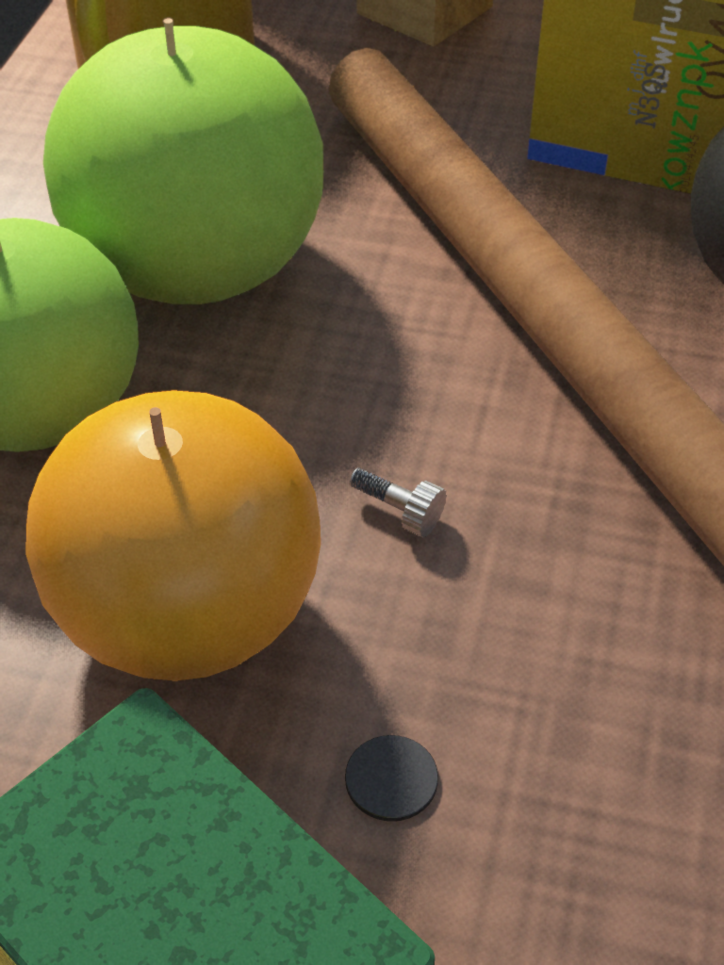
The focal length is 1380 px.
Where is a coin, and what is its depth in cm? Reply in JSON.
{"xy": [391, 777], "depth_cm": 32.4}
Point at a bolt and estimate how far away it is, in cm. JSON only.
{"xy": [412, 504], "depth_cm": 36.6}
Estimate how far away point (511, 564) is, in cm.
36.8
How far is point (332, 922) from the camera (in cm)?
26.8
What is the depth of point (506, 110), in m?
0.51
